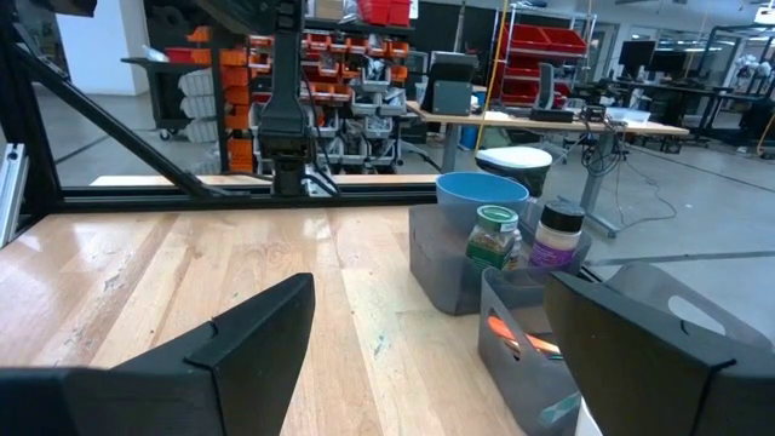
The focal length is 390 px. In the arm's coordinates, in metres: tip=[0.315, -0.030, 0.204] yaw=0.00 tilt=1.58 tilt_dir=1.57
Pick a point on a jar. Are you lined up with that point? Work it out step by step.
Jar: at (558, 231)
Spot straight below the gripper: below the picture
Gap right in the picture ≈ 0.182 m
Gap up in the picture ≈ 0.312 m
Picture right, in the arm's axes = (cos(yaw), sin(yaw)) = (cos(0.00), sin(0.00)) = (1.000, 0.000)
Picture up, in the arm's axes = (-sin(yaw), cos(yaw)) = (0.000, 1.000)
Move = gap right * picture right + gap up * picture up = 0.182 * (1.000, 0.000) + 0.312 * (0.000, 1.000) = (0.182, 0.312) m
New position = tip + move = (0.315, -0.030) + (0.182, 0.312) = (0.497, 0.282) m
Distance to move = sqrt(0.182^2 + 0.312^2) = 0.361 m
Lined up (within 0.02 m)? 0.361 >= 0.02, so no
